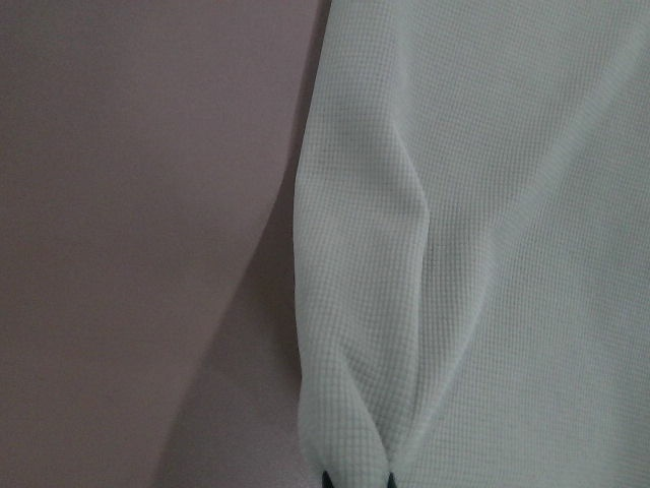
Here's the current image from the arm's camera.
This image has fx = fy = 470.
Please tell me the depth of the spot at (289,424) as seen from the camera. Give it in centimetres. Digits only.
21.0
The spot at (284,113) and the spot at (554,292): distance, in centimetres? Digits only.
15.4
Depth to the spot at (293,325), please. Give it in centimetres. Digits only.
21.1
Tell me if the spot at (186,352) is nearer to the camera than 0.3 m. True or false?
True
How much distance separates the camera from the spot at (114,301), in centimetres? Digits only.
19.6
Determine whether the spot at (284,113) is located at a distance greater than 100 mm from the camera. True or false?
True
